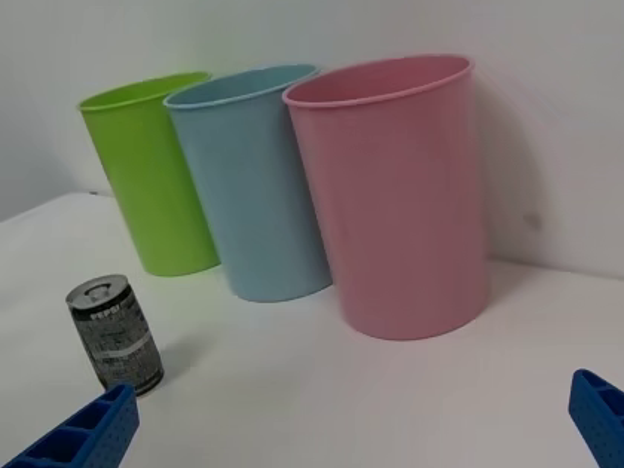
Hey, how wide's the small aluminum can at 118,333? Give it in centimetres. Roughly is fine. 6 cm
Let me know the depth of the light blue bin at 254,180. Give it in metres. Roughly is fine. 0.57 m
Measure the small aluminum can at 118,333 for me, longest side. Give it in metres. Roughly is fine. 0.11 m
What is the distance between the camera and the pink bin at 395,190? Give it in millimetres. 461 mm
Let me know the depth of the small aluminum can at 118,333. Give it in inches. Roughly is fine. 19 in
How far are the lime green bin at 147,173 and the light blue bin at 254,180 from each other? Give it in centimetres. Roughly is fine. 17 cm
